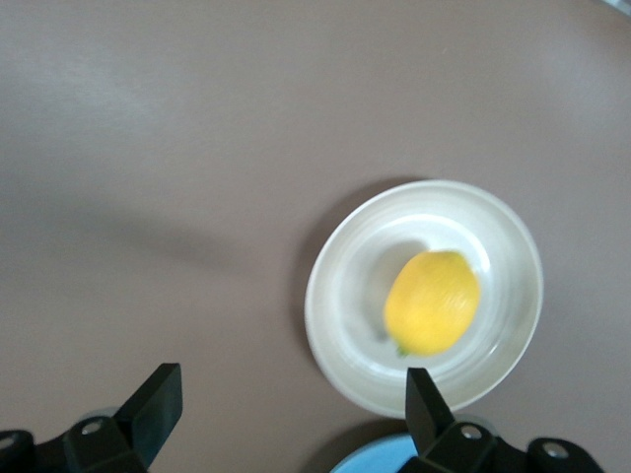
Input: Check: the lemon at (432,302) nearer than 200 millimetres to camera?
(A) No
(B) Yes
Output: A
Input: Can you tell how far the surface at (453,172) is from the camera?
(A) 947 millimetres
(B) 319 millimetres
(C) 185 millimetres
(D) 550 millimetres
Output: B
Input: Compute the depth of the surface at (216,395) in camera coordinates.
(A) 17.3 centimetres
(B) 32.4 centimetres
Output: B
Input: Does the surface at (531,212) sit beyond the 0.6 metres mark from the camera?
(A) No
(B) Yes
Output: A
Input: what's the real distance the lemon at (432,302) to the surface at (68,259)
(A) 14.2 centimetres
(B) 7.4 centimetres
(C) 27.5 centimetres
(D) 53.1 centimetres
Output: C
